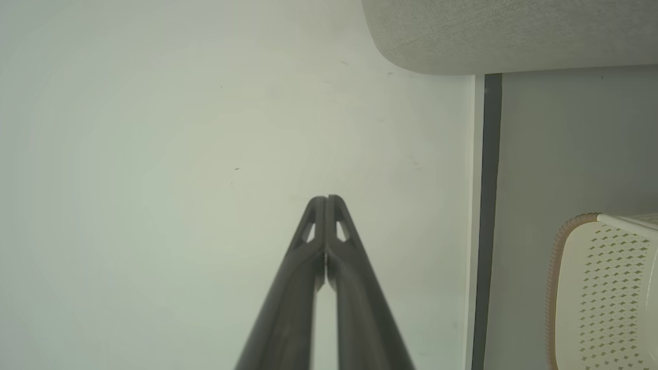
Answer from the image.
Which has the lower depth value, the spot at pixel (x=200, y=334) or the spot at pixel (x=105, y=93)?
=> spot at pixel (x=105, y=93)
Who's farther from the camera here, the spot at pixel (x=334, y=119) or the spot at pixel (x=439, y=321)?
=> spot at pixel (x=439, y=321)
So how far away from us is the spot at pixel (x=206, y=31) in this picture, in m? Digits only.
=> 0.527
Any idea how far the spot at pixel (x=206, y=31) is from the spot at pixel (x=334, y=119), in m? Digits only.
=> 0.279
camera to the spot at pixel (x=99, y=274) distance pls
[m] Digits only.
=> 0.597
Using depth, how far is the spot at pixel (x=200, y=334) from the spot at pixel (x=105, y=93), in m? Digits only.
=> 0.541
